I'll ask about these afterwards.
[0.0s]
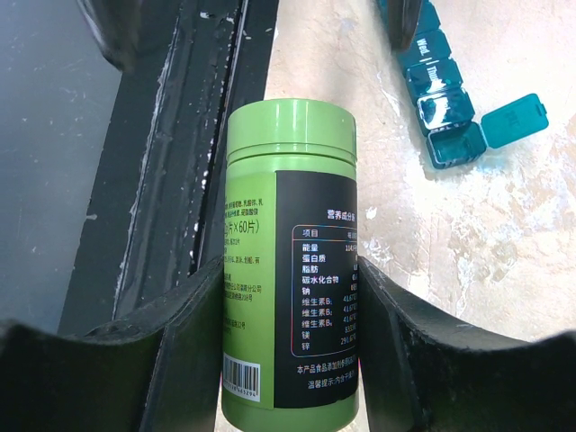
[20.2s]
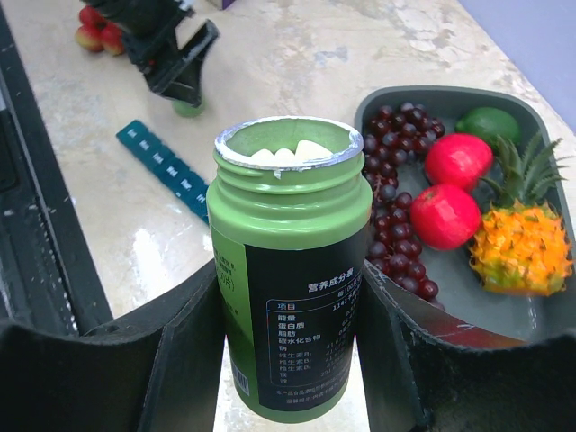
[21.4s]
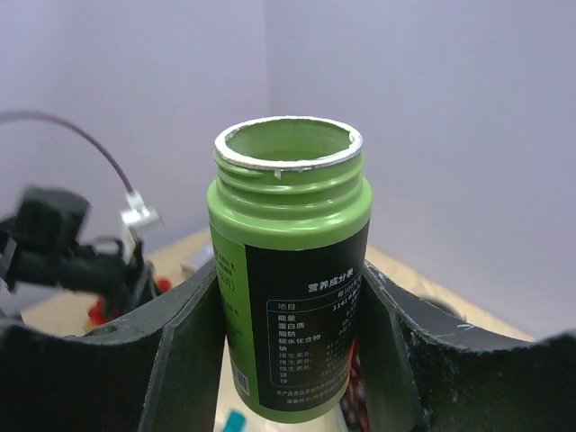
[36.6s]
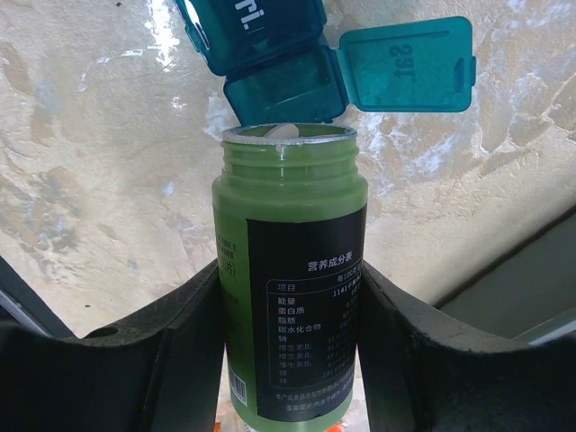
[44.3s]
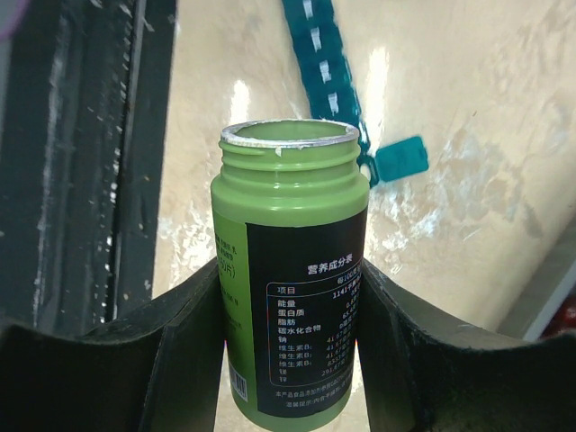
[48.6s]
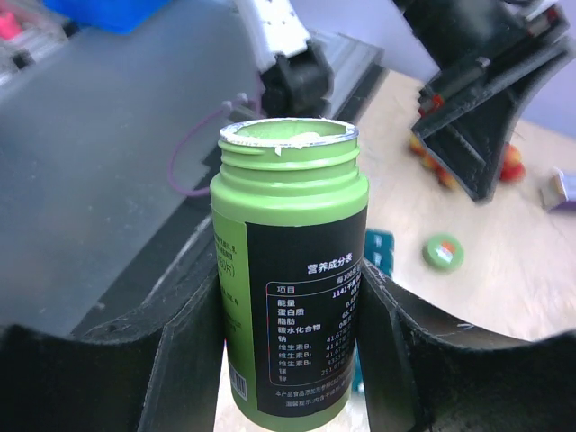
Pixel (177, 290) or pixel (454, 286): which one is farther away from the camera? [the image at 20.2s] Pixel (454, 286)
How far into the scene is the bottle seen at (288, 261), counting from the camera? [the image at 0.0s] About 109 millimetres
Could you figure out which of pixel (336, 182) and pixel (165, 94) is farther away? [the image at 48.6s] Pixel (165, 94)
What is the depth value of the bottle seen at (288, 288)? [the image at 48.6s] About 100 millimetres
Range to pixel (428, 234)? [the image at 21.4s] About 727 millimetres
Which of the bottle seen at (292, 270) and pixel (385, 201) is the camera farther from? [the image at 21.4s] Pixel (385, 201)
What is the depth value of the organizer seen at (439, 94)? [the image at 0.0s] About 279 millimetres
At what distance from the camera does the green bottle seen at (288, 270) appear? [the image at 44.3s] About 98 millimetres
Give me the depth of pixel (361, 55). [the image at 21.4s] About 686 millimetres
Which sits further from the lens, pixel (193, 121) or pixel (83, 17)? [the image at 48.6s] Pixel (83, 17)
